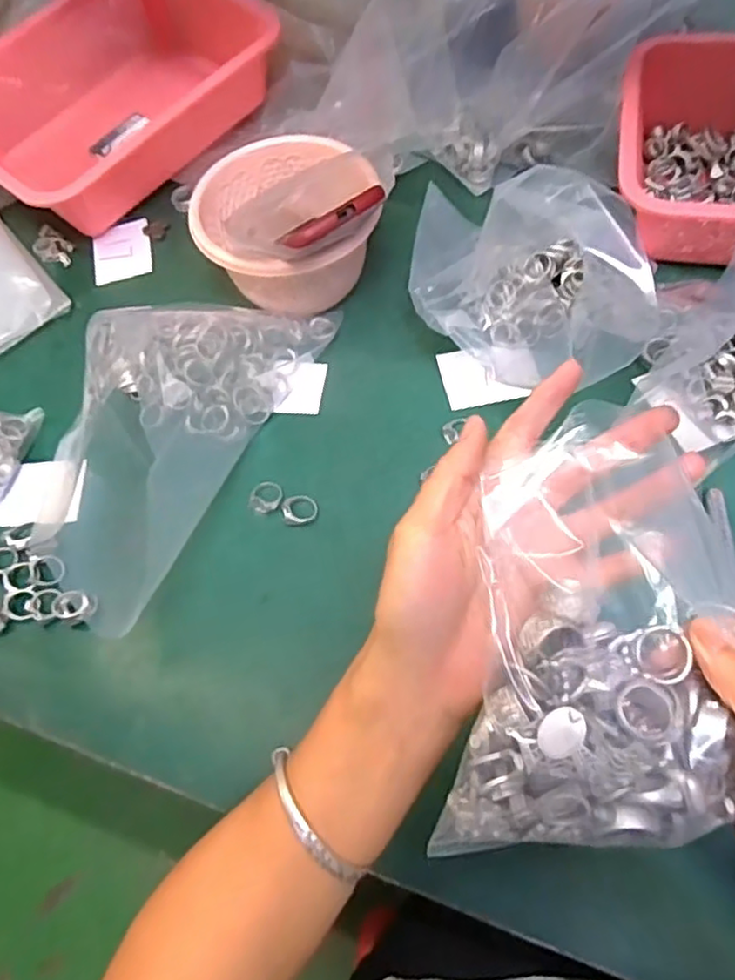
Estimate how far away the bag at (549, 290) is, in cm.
53.2
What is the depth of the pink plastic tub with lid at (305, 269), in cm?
55.6
